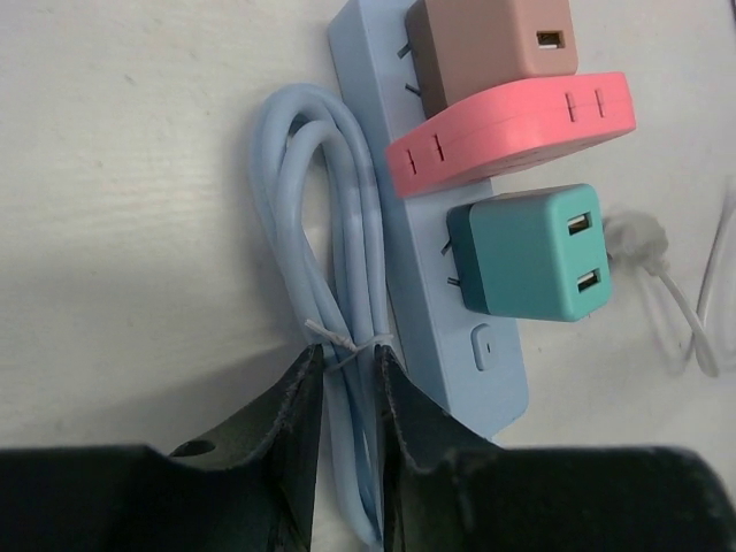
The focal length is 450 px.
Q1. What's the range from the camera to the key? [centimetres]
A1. key not visible

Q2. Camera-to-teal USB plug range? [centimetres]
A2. 13.7 cm

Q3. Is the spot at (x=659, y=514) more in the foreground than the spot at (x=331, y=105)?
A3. yes

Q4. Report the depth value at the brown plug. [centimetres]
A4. 12.6 cm

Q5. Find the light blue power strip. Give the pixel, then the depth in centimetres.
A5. (x=428, y=301), 16.1 cm

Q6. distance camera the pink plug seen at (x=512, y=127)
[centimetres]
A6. 10.7 cm

